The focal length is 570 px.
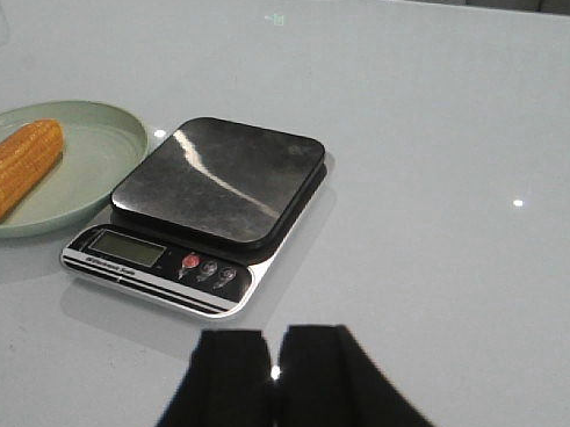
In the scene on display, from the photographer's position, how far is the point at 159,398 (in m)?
0.346

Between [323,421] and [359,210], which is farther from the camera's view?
[359,210]

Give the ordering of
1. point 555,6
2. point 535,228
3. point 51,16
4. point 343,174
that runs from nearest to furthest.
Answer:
1. point 535,228
2. point 343,174
3. point 51,16
4. point 555,6

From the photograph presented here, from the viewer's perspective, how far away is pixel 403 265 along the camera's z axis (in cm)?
43.0

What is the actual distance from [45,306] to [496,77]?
527mm

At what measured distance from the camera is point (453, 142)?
0.555 meters

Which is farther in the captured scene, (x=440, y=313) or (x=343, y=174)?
(x=343, y=174)

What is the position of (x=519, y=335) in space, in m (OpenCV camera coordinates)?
(0.152, 0.079, 0.380)

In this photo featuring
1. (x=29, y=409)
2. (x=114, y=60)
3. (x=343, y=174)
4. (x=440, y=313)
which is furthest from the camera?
(x=114, y=60)

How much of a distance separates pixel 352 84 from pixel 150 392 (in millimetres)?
428

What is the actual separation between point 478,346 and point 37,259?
1.077ft

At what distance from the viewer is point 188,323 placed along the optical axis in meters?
0.390

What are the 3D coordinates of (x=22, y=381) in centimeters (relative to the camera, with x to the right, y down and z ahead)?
(-16.6, 10.6, 35.7)

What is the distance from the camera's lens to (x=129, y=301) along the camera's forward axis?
40.7 cm

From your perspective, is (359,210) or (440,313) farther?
(359,210)

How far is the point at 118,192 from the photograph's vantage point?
0.441m

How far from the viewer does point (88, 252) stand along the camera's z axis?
0.409m

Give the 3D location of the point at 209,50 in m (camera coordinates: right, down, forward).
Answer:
(-0.097, -0.210, 0.735)

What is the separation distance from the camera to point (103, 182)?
50.1 cm

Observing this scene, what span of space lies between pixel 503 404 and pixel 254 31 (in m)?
0.588

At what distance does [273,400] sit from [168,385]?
28.0 centimetres

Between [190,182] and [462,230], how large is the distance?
0.714 feet

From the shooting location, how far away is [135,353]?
372 mm
